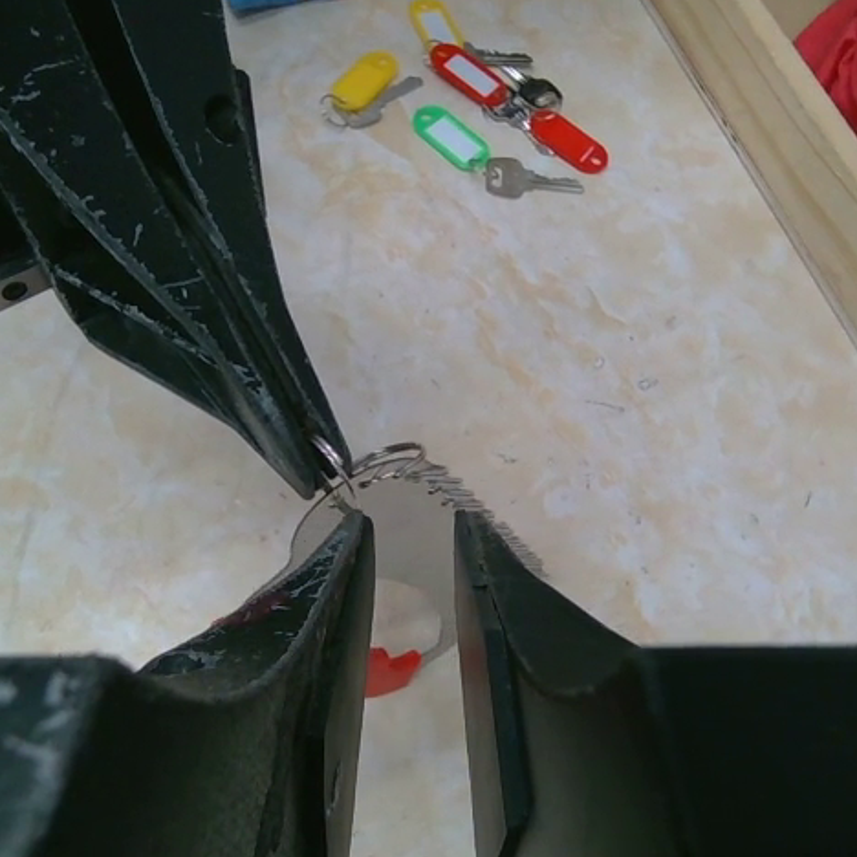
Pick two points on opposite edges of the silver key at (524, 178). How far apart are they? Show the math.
Actual size ≈ 4.7 cm
Opposite edges: (486, 178), (572, 178)
Size in the image = 572 - 486 = 86 px
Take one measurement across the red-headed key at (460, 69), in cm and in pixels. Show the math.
Actual size ≈ 5.0 cm
Opposite edges: (433, 49), (504, 101)
Size in the image = √((504 - 433)² + (101 - 49)²) = 88 px
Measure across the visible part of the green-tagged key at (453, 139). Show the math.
Actual size ≈ 4.6 cm
Opposite edges: (418, 112), (483, 163)
Size in the image = √((483 - 418)² + (163 - 112)²) = 83 px
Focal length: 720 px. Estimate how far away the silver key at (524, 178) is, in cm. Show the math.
Depth = focal length × actual size / size in the image = 720 × 4.7 / 86 = 39.3 cm
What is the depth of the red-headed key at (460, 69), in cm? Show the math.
Depth = focal length × actual size / size in the image = 720 × 5.0 / 88 = 40.9 cm
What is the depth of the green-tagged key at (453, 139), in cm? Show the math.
Depth = focal length × actual size / size in the image = 720 × 4.6 / 83 = 39.9 cm
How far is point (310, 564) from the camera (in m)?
0.110
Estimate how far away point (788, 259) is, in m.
0.381
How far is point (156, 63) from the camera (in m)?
0.127
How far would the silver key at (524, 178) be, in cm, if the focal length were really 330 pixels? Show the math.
Depth = focal length × actual size / size in the image = 330 × 4.7 / 86 = 18.0 cm
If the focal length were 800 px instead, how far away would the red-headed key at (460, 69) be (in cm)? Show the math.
Depth = focal length × actual size / size in the image = 800 × 5.0 / 88 = 45.5 cm
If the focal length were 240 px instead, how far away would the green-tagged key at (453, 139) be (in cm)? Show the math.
Depth = focal length × actual size / size in the image = 240 × 4.6 / 83 = 13.3 cm
